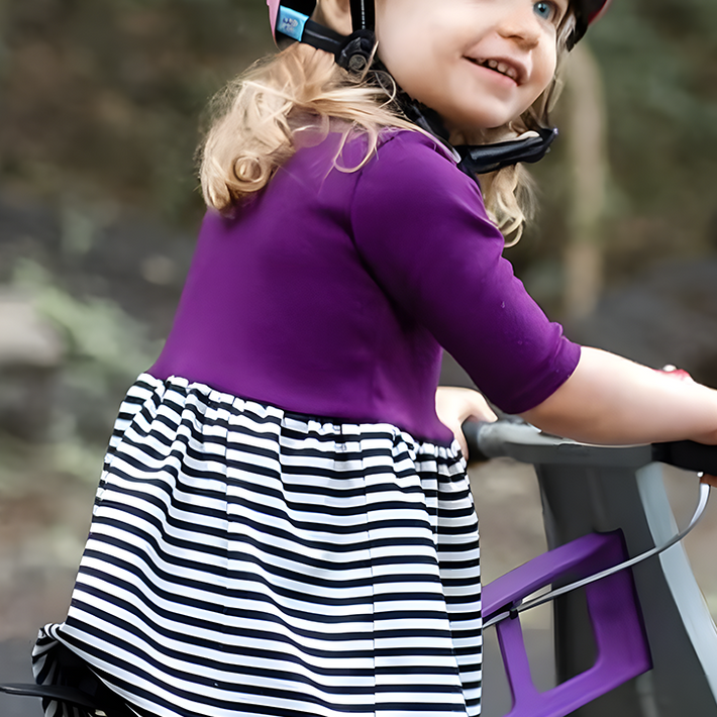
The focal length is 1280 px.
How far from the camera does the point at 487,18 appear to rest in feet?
5.10

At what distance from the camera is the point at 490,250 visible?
1.41 m

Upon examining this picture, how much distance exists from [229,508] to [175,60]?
745cm

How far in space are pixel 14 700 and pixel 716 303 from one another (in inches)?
222

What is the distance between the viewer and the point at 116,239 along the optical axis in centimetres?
809

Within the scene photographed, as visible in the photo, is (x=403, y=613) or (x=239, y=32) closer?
(x=403, y=613)

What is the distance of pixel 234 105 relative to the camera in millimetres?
1654

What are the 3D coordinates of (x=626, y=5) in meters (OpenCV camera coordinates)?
(1.70, -2.23, 8.12)

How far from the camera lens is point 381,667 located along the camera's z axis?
1.37 metres

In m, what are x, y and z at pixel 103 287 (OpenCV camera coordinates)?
(-1.50, -0.42, 7.57)

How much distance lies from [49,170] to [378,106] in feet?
23.7

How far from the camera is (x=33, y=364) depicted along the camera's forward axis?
6.11 m

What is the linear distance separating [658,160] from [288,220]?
726 centimetres

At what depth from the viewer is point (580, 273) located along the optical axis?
772 cm

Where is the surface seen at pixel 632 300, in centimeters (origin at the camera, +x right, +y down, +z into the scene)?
(174, -37, 813)

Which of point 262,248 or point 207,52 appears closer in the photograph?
point 262,248

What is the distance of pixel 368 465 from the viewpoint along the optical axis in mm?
1422

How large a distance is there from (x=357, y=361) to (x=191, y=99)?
713 centimetres

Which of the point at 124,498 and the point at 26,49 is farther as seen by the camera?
the point at 26,49

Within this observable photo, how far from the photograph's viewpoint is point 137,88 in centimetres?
847

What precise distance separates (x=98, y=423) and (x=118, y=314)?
1.11m
